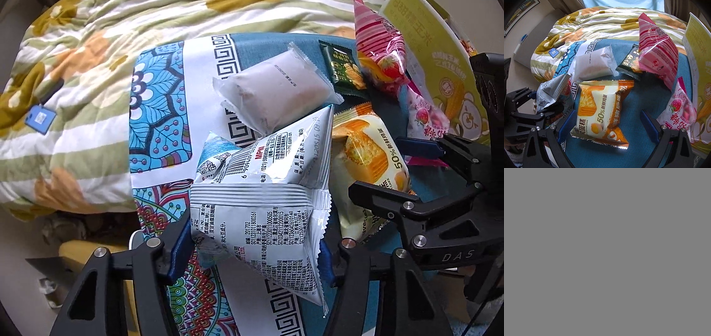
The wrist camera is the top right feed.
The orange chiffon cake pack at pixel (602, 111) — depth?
It's 0.095m away.
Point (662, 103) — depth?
It's 0.120m away.
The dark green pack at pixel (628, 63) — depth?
It's 0.144m away.
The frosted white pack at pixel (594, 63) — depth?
It's 0.146m away.
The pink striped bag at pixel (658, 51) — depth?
It's 0.072m away.
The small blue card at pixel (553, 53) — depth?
It's 0.556m away.
